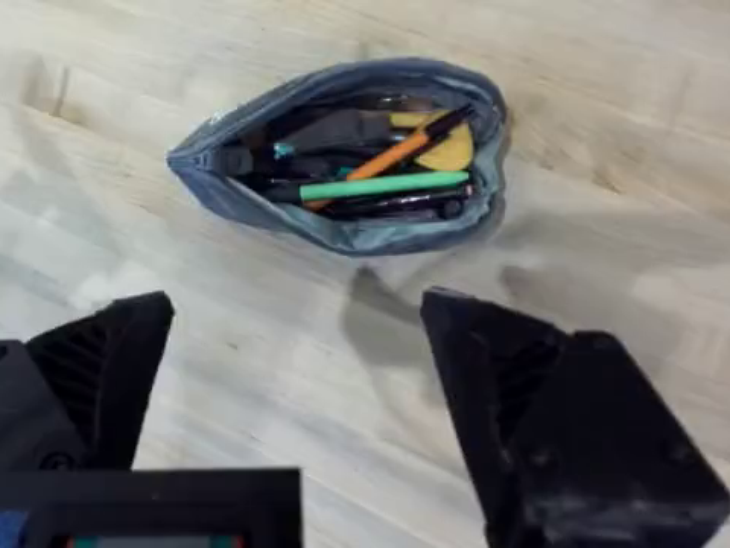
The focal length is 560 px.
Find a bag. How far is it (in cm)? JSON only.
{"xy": [435, 81], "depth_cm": 32.3}
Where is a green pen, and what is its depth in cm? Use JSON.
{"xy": [382, 184], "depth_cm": 37.2}
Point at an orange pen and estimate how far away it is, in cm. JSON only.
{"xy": [429, 134], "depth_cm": 36.1}
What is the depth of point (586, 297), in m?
0.38
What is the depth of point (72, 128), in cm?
49.4
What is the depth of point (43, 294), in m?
0.51
